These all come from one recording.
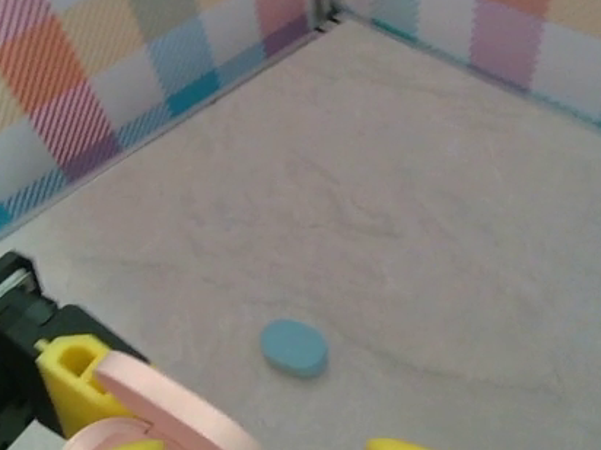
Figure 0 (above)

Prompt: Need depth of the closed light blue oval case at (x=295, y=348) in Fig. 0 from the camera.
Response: 485 millimetres

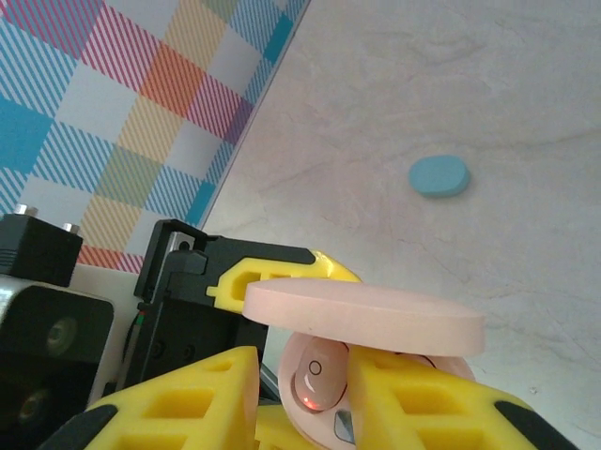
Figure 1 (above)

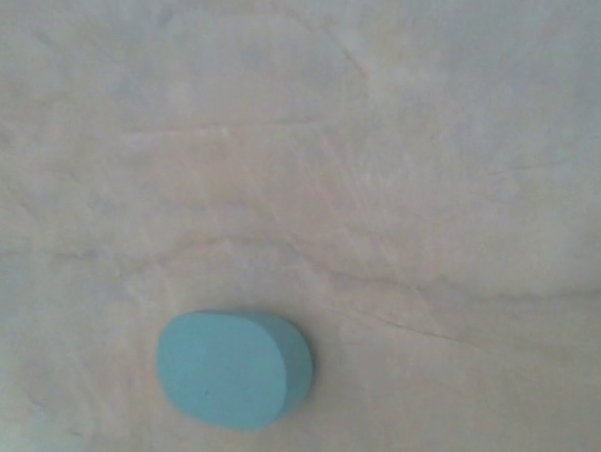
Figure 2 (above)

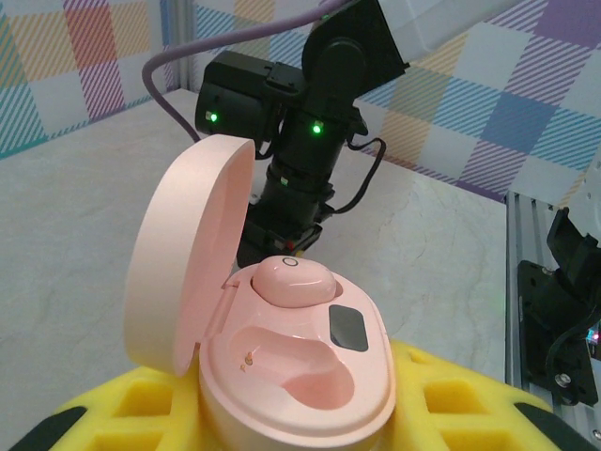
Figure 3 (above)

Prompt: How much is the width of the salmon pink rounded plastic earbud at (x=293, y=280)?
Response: 20 millimetres

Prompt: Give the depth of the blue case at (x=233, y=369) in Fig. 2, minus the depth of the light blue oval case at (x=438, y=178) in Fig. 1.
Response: -200 millimetres

